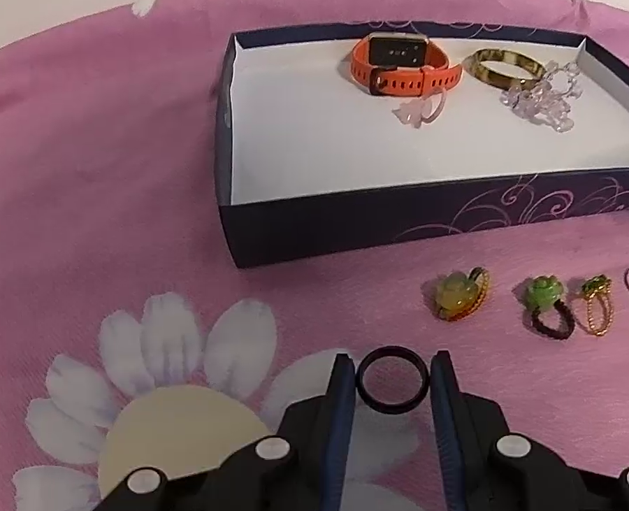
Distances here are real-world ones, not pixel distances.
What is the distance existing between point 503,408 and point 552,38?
0.316 meters

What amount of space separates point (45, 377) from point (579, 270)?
0.225 metres

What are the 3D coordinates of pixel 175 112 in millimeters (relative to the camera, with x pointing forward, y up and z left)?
(257, 90, 92)

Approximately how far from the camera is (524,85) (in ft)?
0.832

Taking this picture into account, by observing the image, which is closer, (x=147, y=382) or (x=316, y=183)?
(x=147, y=382)

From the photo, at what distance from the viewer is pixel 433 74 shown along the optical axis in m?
0.240

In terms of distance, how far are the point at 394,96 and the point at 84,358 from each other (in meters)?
0.222

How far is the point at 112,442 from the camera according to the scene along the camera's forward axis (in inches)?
4.86

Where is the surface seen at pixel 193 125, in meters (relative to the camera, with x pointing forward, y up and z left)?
(0.244, 0.077, 0.075)

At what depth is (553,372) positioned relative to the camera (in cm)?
13.1

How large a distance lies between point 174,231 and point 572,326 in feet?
0.559

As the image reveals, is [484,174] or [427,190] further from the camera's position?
[484,174]

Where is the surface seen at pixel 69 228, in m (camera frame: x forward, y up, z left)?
(0.191, 0.013, 0.125)

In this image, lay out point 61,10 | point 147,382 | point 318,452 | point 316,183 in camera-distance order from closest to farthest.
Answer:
point 318,452
point 147,382
point 316,183
point 61,10

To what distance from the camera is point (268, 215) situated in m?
0.151

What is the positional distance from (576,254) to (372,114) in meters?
0.137

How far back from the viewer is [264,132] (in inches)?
8.99

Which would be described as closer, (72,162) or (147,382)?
(147,382)

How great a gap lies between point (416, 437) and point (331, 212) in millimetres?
83

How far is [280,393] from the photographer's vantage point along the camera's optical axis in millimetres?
135

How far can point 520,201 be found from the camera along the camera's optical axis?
0.539 feet

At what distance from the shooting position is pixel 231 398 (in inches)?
5.28

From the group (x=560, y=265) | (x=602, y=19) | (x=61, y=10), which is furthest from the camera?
(x=602, y=19)
